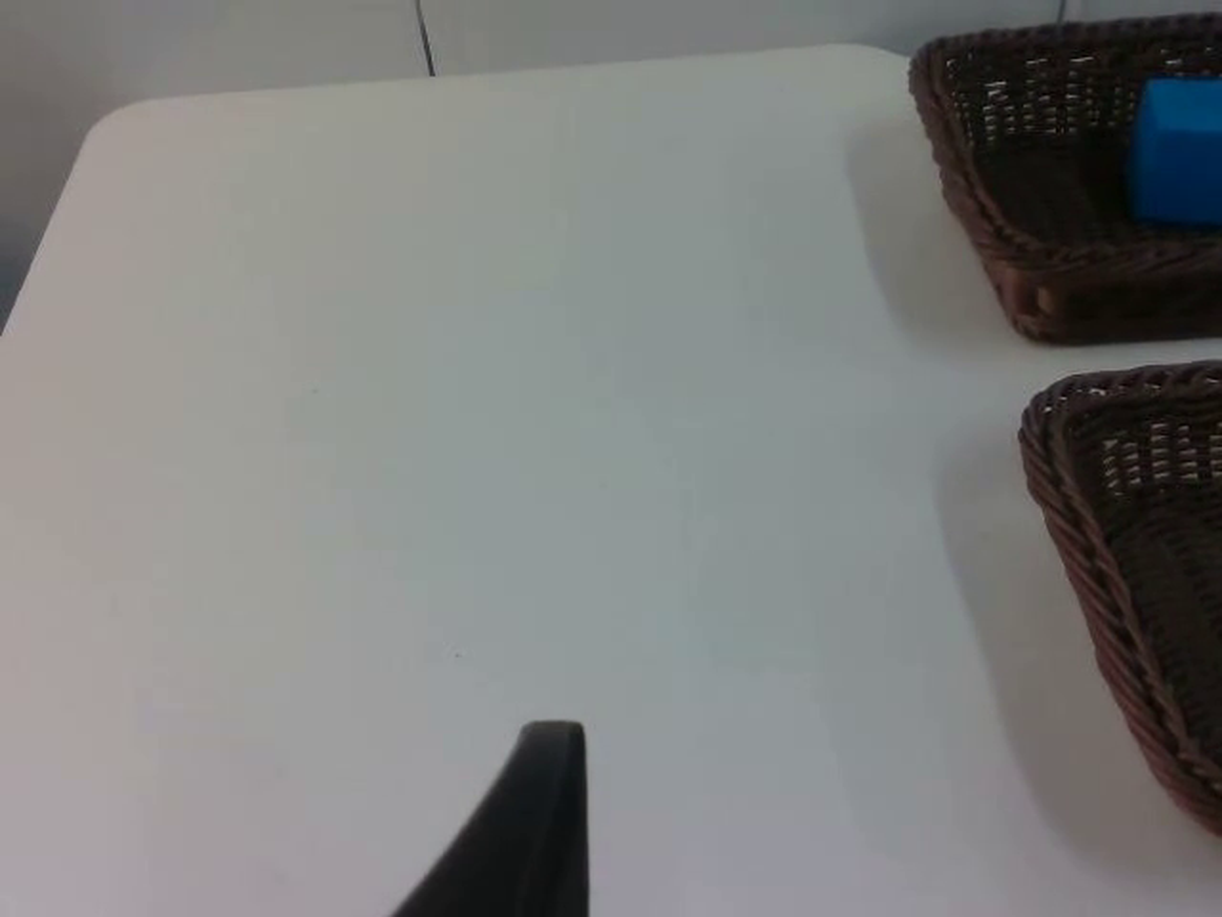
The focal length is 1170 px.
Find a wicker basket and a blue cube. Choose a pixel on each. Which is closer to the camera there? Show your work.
Wicker basket: pixel (1028, 109), depth ≈ 62.2 cm
Blue cube: pixel (1177, 132), depth ≈ 54.7 cm
Comparison: 54.7 < 62.2
Closer to the camera: blue cube
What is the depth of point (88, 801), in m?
0.435
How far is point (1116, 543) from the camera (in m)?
0.468
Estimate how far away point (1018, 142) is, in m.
0.631
